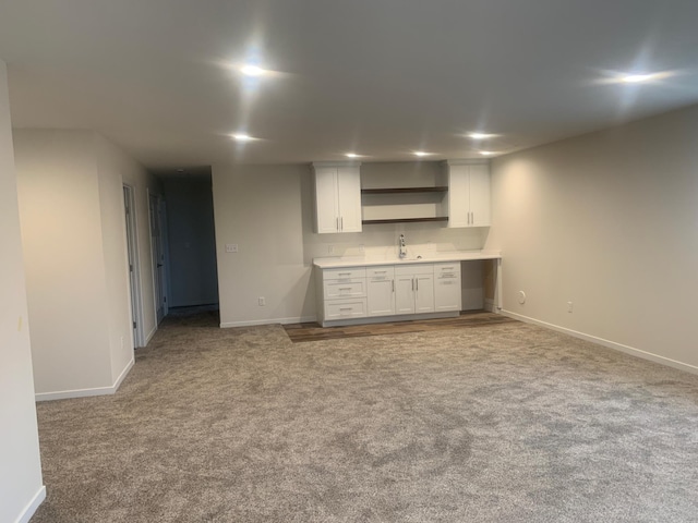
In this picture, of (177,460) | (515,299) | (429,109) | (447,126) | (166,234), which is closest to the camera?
(177,460)

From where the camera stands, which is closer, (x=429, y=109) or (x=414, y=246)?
(x=429, y=109)

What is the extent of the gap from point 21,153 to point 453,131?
387cm

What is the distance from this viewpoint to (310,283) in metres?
7.64

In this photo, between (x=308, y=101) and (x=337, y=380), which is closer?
(x=308, y=101)

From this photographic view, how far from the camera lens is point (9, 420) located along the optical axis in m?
2.50

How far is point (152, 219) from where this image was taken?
313 inches

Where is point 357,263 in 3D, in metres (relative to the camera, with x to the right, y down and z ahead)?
(0.11, 0.02, 7.25)

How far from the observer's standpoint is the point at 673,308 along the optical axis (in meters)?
4.66

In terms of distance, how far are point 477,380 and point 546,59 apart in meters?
2.71

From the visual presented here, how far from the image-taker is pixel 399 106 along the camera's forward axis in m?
3.95

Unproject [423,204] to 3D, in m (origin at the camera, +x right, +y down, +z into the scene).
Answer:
(1.15, -0.88, 7.94)

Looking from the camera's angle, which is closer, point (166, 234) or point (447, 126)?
point (447, 126)

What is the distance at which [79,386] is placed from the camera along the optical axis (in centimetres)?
449

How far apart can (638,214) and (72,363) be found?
212 inches

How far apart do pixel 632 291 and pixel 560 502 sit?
3226 mm

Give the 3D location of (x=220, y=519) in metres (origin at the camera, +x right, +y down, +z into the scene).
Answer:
(-0.62, 1.25, 2.51)

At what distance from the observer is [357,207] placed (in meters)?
7.45

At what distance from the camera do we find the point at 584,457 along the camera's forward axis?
302cm

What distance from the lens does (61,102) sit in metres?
3.49

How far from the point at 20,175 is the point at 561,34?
4.16 metres

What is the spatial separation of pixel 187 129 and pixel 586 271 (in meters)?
4.41

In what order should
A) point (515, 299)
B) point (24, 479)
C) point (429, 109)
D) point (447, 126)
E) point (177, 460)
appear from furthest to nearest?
point (515, 299), point (447, 126), point (429, 109), point (177, 460), point (24, 479)
